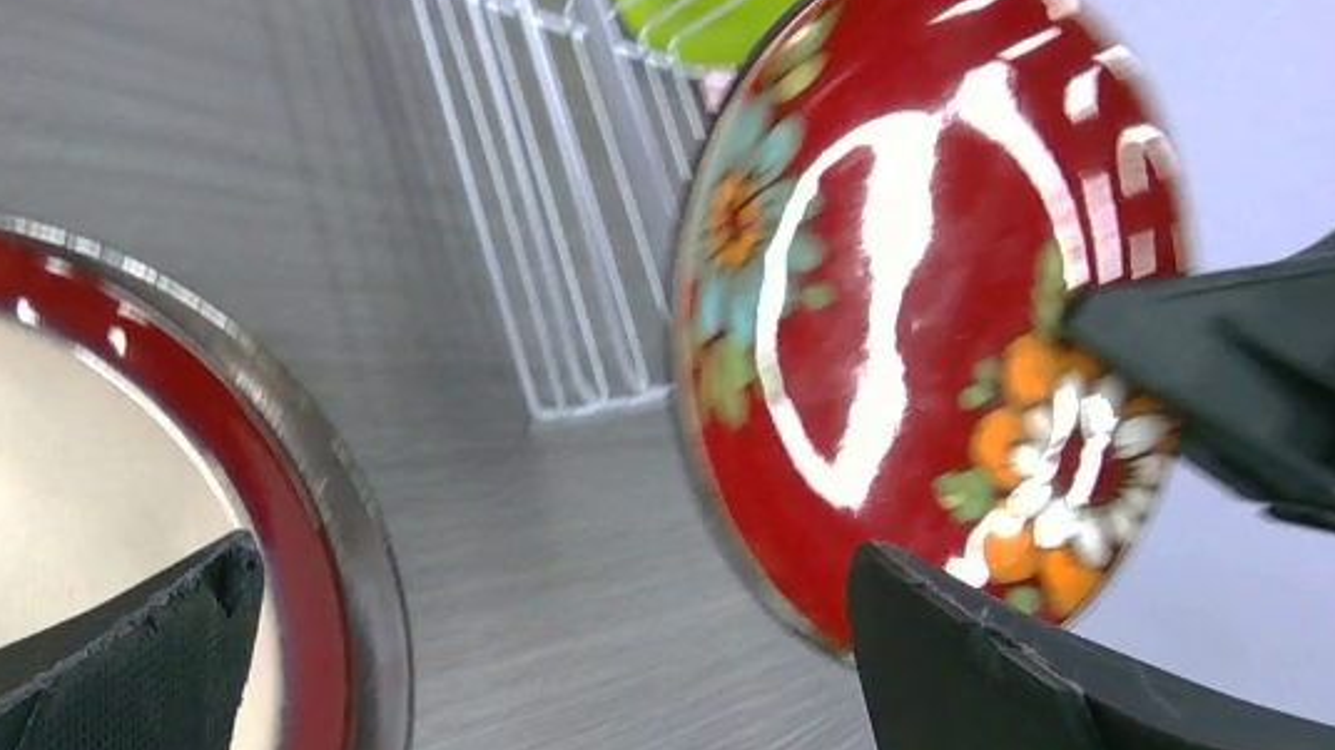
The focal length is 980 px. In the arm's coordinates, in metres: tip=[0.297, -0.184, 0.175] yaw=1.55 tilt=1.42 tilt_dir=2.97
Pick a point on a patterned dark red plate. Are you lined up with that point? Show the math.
Patterned dark red plate: at (940, 153)
Spot straight below the gripper: (130, 725)
Offset right in the picture ≈ 0.077 m
Offset up in the picture ≈ 0.107 m
Picture right, in the arm's axes = (cos(yaw), sin(yaw)) = (cos(1.55), sin(1.55)) = (0.021, 1.000)
Picture up, in the arm's axes = (-sin(yaw), cos(yaw)) = (-1.000, 0.021)
Move = offset right × picture right + offset up × picture up = 0.077 × (0.021, 1.000) + 0.107 × (-1.000, 0.021) = (-0.105, 0.079) m
Goal = tip + move = (0.297, -0.184) + (-0.105, 0.079) = (0.192, -0.105) m
Length of the move = √((-0.105)² + 0.079²) = 0.131 m
Lined up (within 0.02 m)? 0.131 ≥ 0.02, so no
